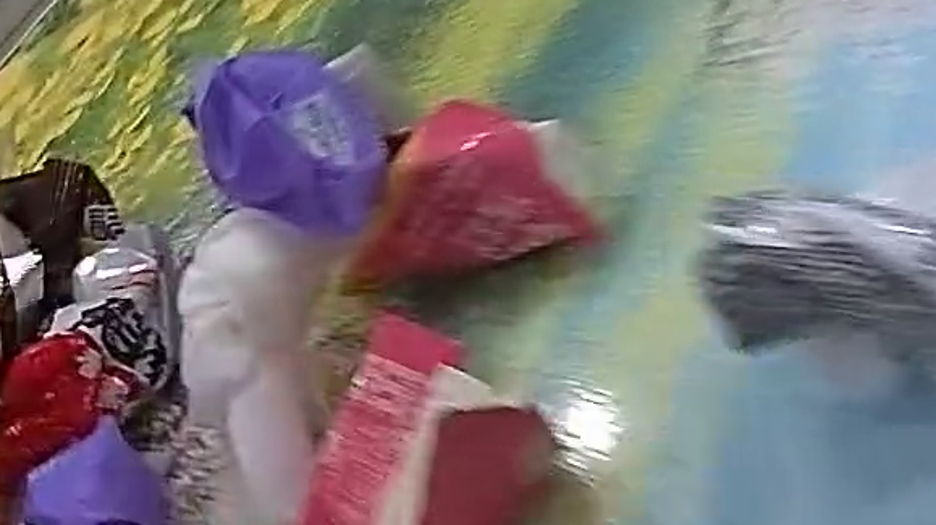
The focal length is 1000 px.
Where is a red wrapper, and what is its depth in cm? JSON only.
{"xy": [477, 189], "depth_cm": 20.6}
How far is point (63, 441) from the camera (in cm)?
20.9
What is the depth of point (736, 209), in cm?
14.3
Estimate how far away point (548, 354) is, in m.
0.20
